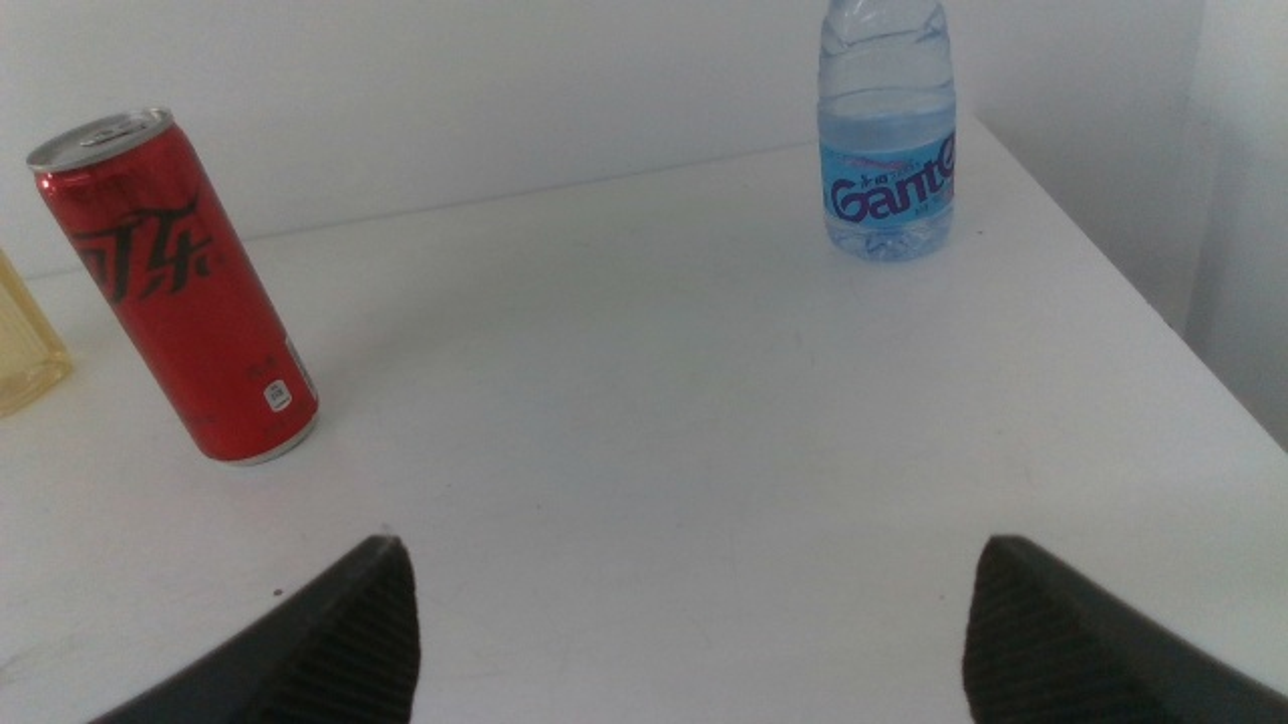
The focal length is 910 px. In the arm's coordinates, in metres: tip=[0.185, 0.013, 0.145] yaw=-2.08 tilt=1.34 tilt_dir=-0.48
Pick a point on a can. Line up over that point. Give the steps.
Can: at (182, 282)
Where the gripper would land: below the picture
Error right in the picture ~ -0.202 m
Error up in the picture ~ 0.241 m
Picture right, in the arm's axes = (cos(yaw), sin(yaw)) = (cos(-2.08), sin(-2.08)) = (-0.487, -0.873)
Picture up, in the arm's axes = (-sin(yaw), cos(yaw)) = (0.873, -0.487)
Move = error right * picture right + error up * picture up = -0.202 * (-0.487, -0.873) + 0.241 * (0.873, -0.487) = (0.309, 0.059) m
Target = tip + move = (0.185, 0.013) + (0.309, 0.059) = (0.494, 0.072) m
Distance to move = sqrt(0.309**2 + 0.059**2) = 0.315 m
Lined up before moving (within 0.02 m)? 0.315 >= 0.02, so no
